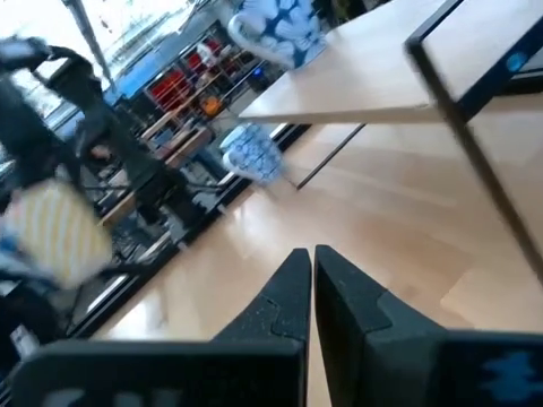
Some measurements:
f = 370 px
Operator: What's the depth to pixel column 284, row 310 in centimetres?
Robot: 6.6
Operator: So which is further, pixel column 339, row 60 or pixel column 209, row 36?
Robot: pixel column 209, row 36
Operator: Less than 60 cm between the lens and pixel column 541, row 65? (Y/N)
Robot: Y.
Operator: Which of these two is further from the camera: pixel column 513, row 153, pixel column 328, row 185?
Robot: pixel column 328, row 185
